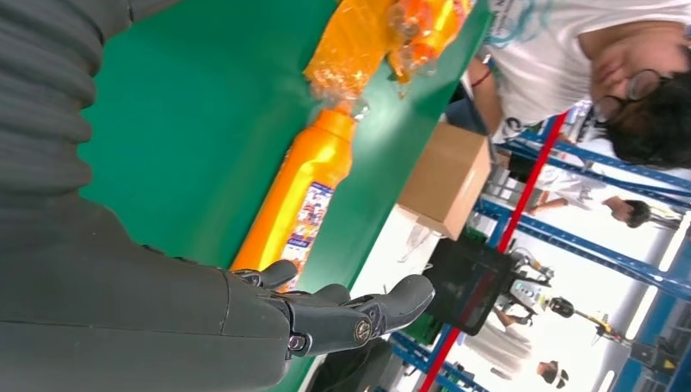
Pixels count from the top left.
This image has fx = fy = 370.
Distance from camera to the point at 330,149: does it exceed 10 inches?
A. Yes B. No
A.

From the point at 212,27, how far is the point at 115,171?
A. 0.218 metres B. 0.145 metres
B.

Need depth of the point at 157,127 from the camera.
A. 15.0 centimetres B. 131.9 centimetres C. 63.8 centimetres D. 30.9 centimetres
D.

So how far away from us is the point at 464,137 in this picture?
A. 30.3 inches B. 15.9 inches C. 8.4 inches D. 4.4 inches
A.

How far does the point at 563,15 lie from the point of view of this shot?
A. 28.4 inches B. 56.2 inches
A.

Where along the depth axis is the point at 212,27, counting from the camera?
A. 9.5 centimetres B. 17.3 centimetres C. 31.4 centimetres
C.

